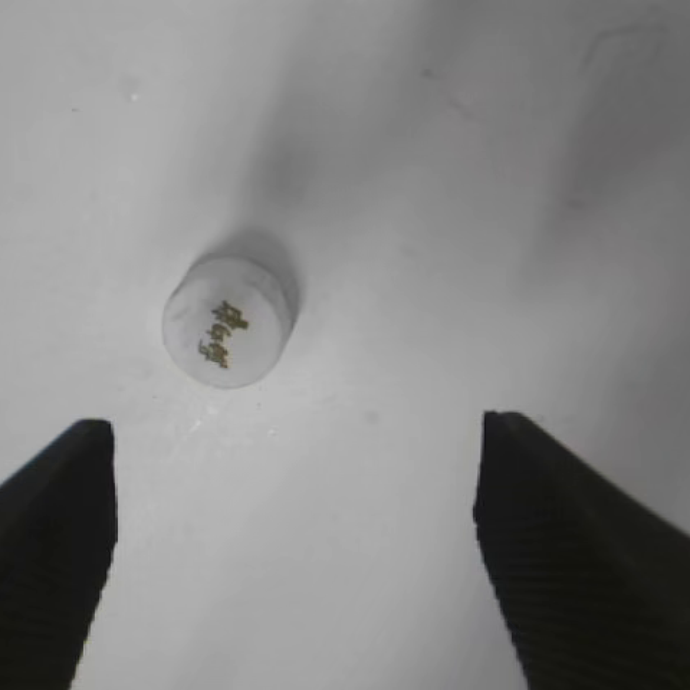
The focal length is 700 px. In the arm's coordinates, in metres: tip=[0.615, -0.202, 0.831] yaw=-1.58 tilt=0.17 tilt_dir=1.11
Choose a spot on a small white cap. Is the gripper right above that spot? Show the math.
Small white cap: at (226, 324)
Spot straight below the gripper: (328, 341)
Gap right in the image ≈ -0.022 m
Gap up in the image ≈ 0.008 m
Image right, in the arm's axes = (cos(yaw), sin(yaw)) = (cos(-1.58), sin(-1.58)) = (-0.009, -1.000)
Image up, in the arm's axes = (-sin(yaw), cos(yaw)) = (1.000, -0.009)
Move = gap right × image right + gap up × image up = -0.022 × (-0.009, -1.000) + 0.008 × (1.000, -0.009) = (0.008, 0.022) m
New position = tip + move = (0.615, -0.202) + (0.008, 0.022) = (0.623, -0.180) m
Distance to move = √(0.008² + 0.022²) = 0.023 m
Lined up (within 0.02 m)? 0.023 ≥ 0.02, so no
